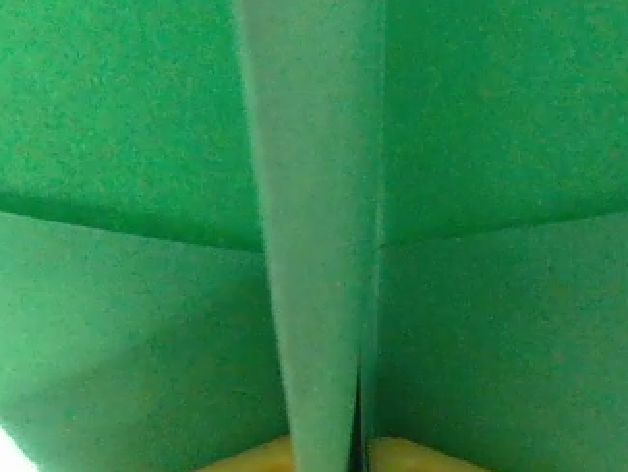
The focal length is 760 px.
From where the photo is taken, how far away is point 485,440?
8.5cm

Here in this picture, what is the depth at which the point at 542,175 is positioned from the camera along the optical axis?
0.214ft

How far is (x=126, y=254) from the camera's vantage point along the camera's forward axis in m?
0.068

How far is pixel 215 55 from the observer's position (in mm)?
65

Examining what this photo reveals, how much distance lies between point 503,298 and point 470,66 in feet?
0.072

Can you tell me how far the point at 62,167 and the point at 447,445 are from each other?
52mm

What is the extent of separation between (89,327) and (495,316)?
39 mm

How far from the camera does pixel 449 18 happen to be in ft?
0.225

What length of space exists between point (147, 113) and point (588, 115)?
38 millimetres

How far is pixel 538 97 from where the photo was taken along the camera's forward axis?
6.5cm

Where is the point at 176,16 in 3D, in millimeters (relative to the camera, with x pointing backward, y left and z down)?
(-65, 12, -19)

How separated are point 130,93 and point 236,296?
0.067 ft

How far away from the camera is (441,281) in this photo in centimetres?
7.4

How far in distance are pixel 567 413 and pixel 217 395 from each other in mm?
36

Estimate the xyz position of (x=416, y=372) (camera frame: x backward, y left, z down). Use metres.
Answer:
(-0.082, -0.011, 0.015)

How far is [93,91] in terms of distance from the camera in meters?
0.066

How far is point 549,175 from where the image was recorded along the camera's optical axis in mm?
65

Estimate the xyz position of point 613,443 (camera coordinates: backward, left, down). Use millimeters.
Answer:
(-78, -31, 21)
